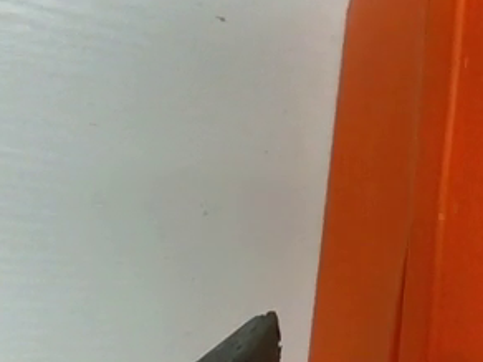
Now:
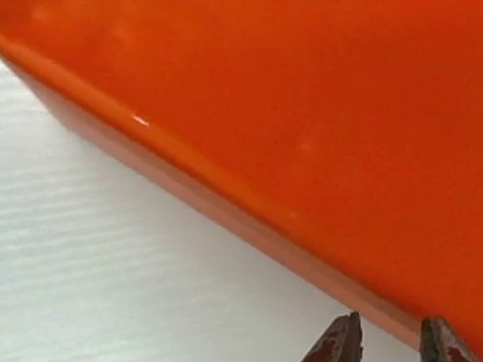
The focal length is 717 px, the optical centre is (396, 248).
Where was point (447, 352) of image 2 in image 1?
on the gripper
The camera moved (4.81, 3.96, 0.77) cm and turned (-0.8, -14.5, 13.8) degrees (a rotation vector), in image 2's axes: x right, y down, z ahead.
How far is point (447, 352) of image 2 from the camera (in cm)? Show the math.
In image 1: it moves with the camera, so can't triangulate
Depth by eye ≈ 11.8 cm
